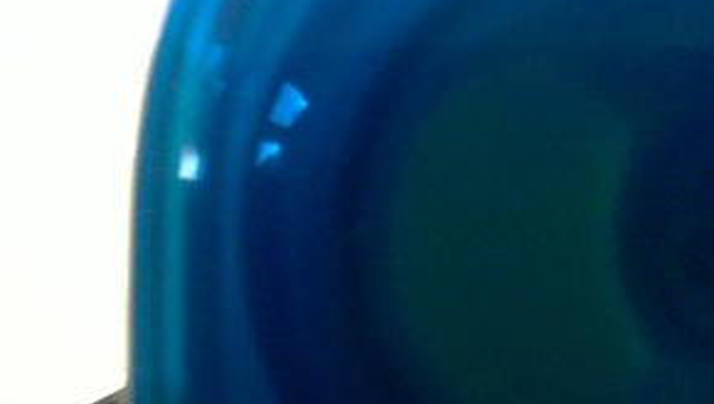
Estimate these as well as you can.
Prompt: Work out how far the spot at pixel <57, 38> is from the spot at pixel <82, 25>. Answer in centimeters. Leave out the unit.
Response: 1.2

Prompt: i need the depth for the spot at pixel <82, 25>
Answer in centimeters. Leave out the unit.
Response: 24.6

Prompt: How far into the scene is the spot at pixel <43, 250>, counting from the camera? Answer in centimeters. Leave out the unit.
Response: 21.9

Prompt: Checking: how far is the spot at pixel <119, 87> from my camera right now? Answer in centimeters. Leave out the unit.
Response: 23.6

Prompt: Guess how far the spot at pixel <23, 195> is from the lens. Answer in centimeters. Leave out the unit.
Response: 22.7

